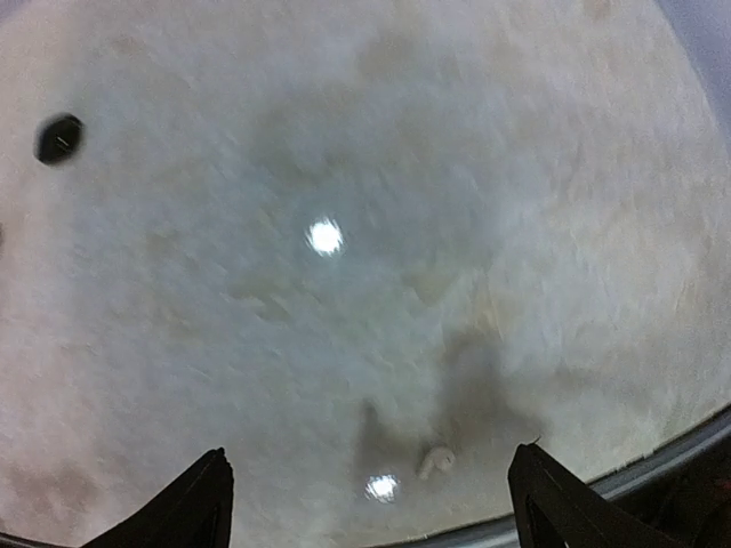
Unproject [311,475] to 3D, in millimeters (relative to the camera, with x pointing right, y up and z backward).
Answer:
(-41, -149, -258)

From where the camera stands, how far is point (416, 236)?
0.264m

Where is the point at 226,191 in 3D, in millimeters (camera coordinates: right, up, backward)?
(-104, 60, -272)

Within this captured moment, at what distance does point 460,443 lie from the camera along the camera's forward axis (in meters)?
0.254

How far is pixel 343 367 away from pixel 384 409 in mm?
41

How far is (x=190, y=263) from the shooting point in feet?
0.889

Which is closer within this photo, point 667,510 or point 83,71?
point 667,510

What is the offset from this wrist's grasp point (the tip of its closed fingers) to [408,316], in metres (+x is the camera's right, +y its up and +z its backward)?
(0.027, 0.023, -0.168)

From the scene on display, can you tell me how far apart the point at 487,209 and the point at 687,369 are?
0.227 m

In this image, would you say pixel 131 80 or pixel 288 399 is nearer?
pixel 288 399

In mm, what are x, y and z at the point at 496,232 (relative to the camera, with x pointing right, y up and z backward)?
(90, 28, -261)

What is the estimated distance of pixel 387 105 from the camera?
10.62 inches

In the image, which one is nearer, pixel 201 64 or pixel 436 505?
pixel 436 505

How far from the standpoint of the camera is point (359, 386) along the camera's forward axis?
260 mm

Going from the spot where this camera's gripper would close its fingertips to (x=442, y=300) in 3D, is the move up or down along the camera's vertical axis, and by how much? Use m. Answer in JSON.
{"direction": "up", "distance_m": 0.034}

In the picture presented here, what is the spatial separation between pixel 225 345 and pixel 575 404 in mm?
262

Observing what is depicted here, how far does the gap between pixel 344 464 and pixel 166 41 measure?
0.392 metres

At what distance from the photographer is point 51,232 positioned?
0.281 m

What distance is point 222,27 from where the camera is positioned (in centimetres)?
28.2

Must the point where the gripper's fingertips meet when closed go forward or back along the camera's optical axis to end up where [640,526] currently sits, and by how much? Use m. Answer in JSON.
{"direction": "back", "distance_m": 0.044}

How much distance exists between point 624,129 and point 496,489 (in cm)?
30.4

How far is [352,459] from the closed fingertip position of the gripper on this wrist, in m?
0.183

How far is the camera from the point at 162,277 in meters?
0.272

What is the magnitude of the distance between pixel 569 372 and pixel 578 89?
225mm

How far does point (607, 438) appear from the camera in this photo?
24.7 centimetres
